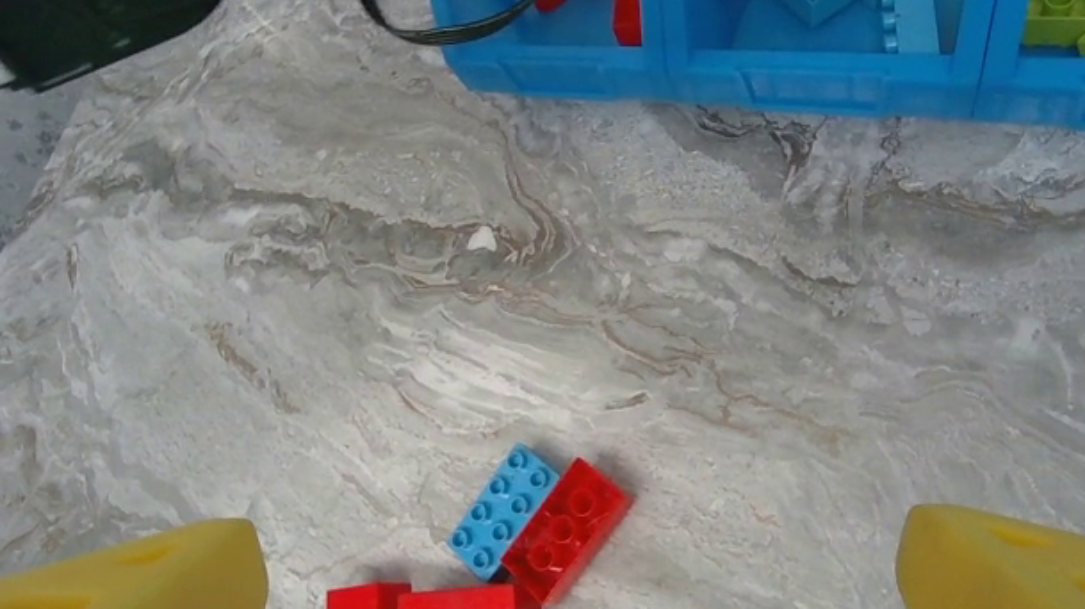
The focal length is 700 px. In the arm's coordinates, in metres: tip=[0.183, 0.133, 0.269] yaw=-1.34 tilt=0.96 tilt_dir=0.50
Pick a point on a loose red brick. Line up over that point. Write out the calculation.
Loose red brick: pixel (567, 531)
Spot straight below the gripper: (792, 599)
Offset right in the picture: about -0.099 m
Offset up in the picture: about 0.034 m
Picture right, in the arm's axes = (cos(yaw), sin(yaw)) = (cos(-1.34), sin(-1.34)) = (0.229, -0.973)
Picture up, in the arm's axes = (-sin(yaw), cos(yaw)) = (0.973, 0.229)
Move = offset right * picture right + offset up * picture up = -0.099 * (0.229, -0.973) + 0.034 * (0.973, 0.229) = (0.010, 0.104) m
Target = tip + move = (0.183, 0.133) + (0.010, 0.104) = (0.193, 0.237) m
Length of the move = sqrt(0.010^2 + 0.104^2) = 0.104 m
Lined up to begin with (within 0.02 m)? 0.104 >= 0.02, so no
